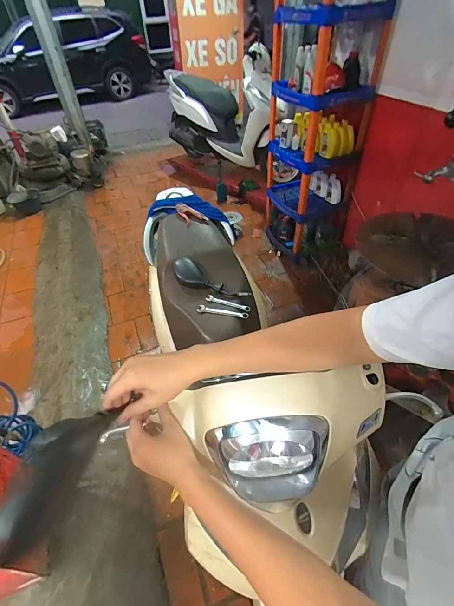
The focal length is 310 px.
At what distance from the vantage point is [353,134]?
187.9cm

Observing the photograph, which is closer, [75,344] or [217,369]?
[217,369]

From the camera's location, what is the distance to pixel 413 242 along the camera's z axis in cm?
120.4

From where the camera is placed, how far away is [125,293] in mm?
2263

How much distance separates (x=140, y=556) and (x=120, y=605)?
14.4 cm

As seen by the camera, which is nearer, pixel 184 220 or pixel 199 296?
pixel 199 296

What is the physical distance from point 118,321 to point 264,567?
1.875 metres

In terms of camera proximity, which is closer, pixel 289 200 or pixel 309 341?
pixel 309 341

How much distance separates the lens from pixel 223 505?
0.407m

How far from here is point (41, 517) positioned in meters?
1.133

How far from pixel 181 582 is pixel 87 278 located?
1966 mm

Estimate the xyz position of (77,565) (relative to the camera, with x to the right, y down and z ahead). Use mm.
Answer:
(-552, 971, 1132)

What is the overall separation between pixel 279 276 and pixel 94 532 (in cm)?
177.9

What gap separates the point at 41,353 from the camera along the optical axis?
1.866 metres

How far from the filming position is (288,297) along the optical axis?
2.022 m

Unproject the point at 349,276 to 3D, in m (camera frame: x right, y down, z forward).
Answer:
(0.847, -0.182, 2.118)

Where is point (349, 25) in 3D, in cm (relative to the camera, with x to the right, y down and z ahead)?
(58.5, -132.7, 146.4)

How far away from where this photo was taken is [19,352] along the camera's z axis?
1.986 m

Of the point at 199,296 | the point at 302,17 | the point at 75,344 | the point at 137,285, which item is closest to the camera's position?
the point at 199,296

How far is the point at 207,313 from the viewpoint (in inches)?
40.41

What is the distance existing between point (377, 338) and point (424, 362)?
0.187 feet

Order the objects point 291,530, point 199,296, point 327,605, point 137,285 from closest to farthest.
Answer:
point 327,605
point 291,530
point 199,296
point 137,285

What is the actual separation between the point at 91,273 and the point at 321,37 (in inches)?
82.03
